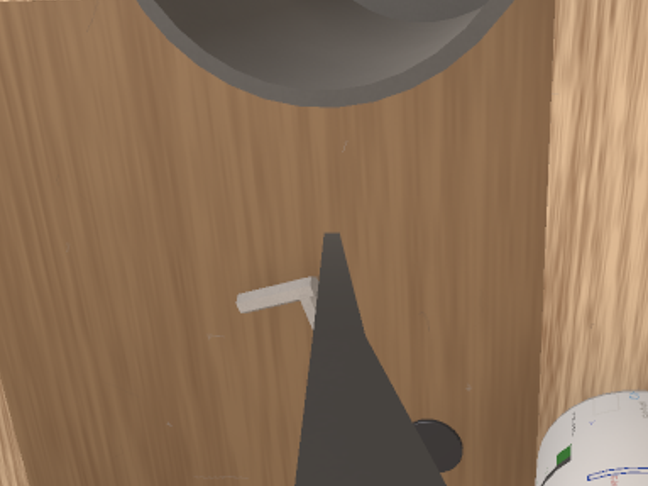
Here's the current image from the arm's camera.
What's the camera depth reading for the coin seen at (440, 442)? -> 257 mm.
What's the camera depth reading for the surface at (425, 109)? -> 212 mm.
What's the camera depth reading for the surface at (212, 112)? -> 236 mm.
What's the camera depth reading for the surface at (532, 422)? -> 244 mm.
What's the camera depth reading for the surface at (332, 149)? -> 227 mm.
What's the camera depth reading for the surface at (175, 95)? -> 238 mm.
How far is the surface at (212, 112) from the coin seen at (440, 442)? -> 138 mm.
